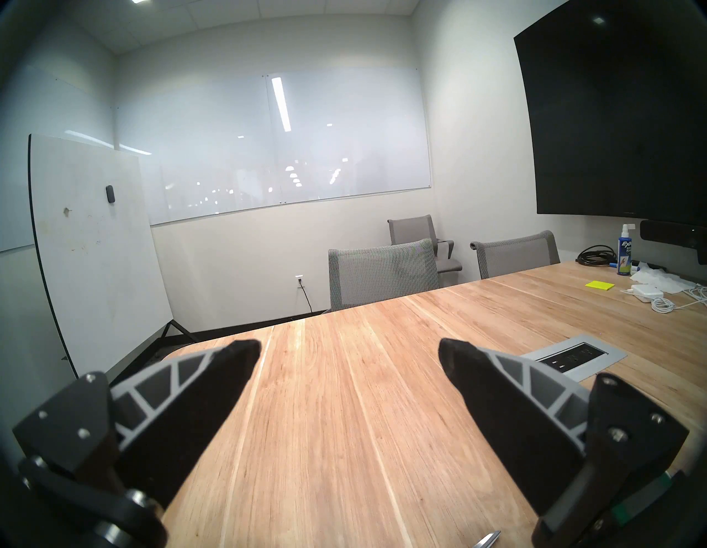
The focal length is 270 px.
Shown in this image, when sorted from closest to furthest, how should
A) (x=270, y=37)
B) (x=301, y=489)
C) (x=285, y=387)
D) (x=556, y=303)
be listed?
(x=301, y=489) → (x=285, y=387) → (x=556, y=303) → (x=270, y=37)

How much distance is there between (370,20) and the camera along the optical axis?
224.5 cm

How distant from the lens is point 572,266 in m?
1.015

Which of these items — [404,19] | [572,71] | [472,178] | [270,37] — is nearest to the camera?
[572,71]

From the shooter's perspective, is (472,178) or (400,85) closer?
(472,178)

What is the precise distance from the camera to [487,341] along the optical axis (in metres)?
0.582

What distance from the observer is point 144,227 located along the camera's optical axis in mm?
2083

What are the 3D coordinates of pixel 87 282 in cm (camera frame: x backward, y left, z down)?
(-138.8, 163.9, 6.0)

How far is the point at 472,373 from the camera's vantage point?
87mm

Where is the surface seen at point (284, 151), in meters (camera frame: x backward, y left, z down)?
(-2.374, 0.612, -1.106)

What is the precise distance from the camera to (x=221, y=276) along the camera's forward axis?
2.494 meters

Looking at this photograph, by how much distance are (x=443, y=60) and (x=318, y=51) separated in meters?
1.145

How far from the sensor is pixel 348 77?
233.2cm

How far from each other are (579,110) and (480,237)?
1185 millimetres

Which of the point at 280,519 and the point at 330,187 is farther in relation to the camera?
the point at 330,187

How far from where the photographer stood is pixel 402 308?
0.852m

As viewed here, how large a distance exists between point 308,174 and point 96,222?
170.7 cm

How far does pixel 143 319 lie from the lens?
1933 mm

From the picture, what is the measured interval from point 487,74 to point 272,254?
2222 millimetres

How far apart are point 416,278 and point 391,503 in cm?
90.2

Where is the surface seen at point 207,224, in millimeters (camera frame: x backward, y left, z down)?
(-2387, 1329, -442)

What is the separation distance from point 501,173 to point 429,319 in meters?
1.435

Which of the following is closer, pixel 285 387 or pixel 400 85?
pixel 285 387
